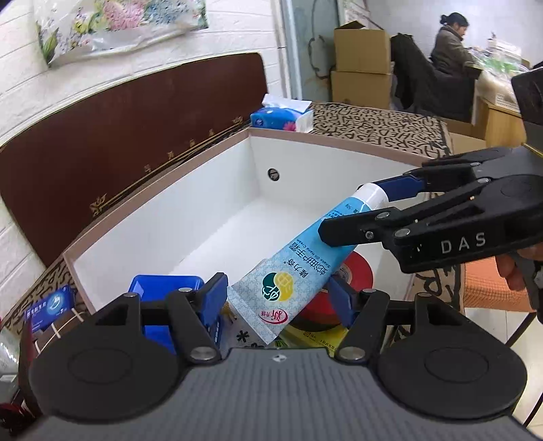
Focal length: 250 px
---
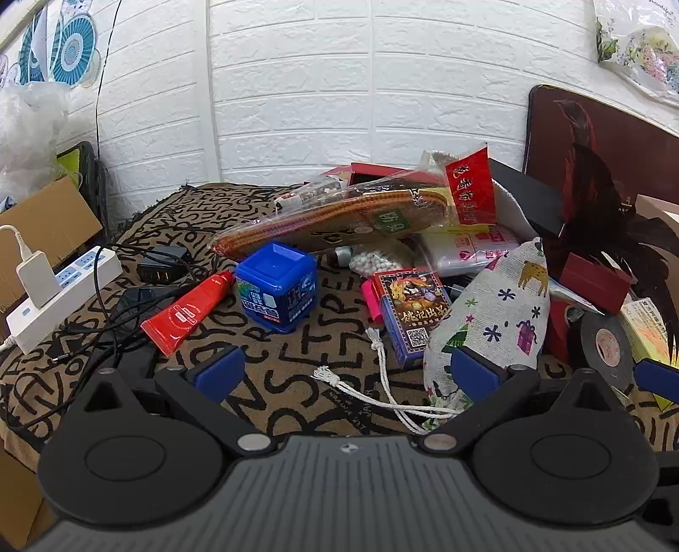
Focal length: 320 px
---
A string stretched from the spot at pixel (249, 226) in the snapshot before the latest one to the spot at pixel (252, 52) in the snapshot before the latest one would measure 70 cm.
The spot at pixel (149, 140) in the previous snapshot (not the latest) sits 48 cm from the camera.
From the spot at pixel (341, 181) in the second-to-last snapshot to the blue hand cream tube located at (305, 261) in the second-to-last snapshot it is 18 cm.
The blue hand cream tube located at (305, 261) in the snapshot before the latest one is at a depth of 14 cm.
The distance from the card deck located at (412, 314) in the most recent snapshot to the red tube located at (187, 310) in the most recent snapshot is 19 cm.
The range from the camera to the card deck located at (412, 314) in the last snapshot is 24 cm.
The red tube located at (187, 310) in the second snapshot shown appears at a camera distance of 25 cm.
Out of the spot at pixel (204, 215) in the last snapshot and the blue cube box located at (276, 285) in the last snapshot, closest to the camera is the blue cube box located at (276, 285) in the last snapshot.
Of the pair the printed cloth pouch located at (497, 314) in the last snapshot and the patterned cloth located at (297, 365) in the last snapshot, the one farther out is the patterned cloth.
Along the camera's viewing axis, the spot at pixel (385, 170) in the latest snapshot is 29 cm out.
